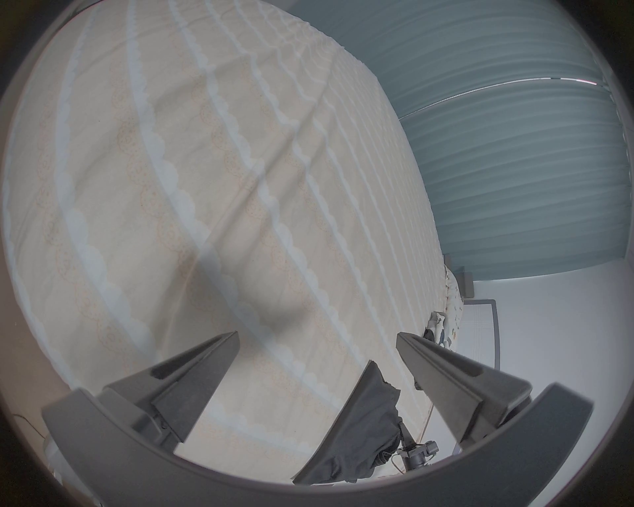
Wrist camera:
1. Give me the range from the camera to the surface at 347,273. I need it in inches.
9.3 in.
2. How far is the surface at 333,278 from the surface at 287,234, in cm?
8.3 cm.
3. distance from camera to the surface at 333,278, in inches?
8.4 in.
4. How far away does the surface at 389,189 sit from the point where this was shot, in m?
0.413 m.
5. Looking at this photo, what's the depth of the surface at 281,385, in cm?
14.2 cm.
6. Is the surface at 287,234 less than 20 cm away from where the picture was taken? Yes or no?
Yes.
